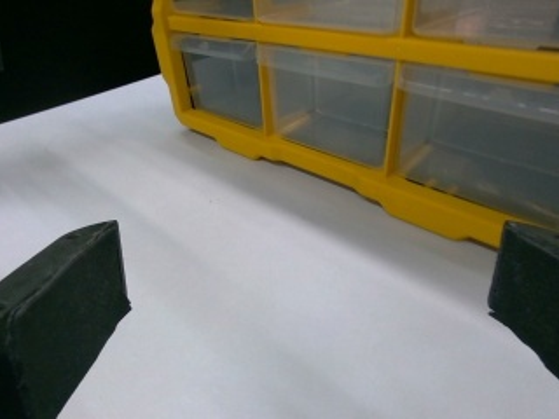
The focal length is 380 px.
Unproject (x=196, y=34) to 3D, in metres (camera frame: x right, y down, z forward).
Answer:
(-0.076, -0.160, 0.343)

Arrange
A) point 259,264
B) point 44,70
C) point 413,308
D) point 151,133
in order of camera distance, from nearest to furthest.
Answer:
point 413,308
point 259,264
point 151,133
point 44,70

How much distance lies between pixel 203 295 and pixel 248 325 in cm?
3.6

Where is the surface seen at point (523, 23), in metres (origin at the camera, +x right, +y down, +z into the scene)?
(0.115, -0.088, 0.180)

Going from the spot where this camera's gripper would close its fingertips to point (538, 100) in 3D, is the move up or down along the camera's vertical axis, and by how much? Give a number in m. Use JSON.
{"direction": "up", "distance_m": 0.059}

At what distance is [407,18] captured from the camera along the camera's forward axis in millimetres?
212

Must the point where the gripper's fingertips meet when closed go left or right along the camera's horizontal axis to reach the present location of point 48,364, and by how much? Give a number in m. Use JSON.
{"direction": "left", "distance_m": 0.047}

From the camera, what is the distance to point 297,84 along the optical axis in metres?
0.300

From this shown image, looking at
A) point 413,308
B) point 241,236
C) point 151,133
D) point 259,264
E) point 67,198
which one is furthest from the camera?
point 151,133

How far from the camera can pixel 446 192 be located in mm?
252

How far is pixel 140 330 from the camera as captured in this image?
0.208 metres

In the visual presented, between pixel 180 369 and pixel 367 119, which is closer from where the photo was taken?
pixel 180 369

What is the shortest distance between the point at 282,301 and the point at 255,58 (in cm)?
19.4

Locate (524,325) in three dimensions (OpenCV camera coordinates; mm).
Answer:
(54, 26, 85)

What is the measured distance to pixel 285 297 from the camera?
22.0 cm

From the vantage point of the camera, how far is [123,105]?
20.55 inches

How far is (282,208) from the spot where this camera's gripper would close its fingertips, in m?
0.181

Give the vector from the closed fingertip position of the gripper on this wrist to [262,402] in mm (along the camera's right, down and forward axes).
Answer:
(-14, 80, 58)

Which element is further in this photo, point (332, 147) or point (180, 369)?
point (332, 147)

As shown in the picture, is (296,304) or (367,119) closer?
(296,304)

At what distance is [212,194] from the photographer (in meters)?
0.316

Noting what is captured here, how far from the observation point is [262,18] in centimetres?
28.5

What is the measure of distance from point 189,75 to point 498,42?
0.293 m

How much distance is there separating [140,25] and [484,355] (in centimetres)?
169.0

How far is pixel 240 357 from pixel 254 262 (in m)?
0.068

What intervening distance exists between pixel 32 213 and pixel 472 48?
33.8cm

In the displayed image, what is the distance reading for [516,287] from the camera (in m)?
0.086
